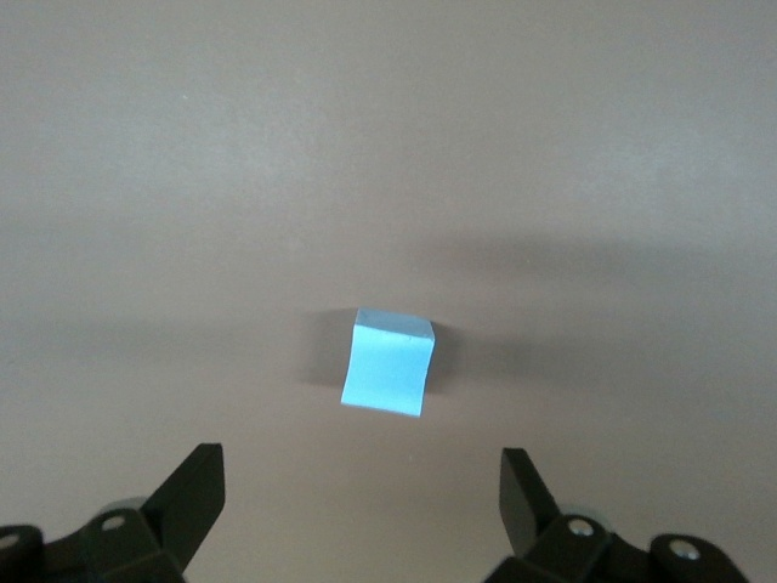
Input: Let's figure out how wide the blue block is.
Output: About 5.5 cm.
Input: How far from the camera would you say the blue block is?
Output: About 33.1 cm.
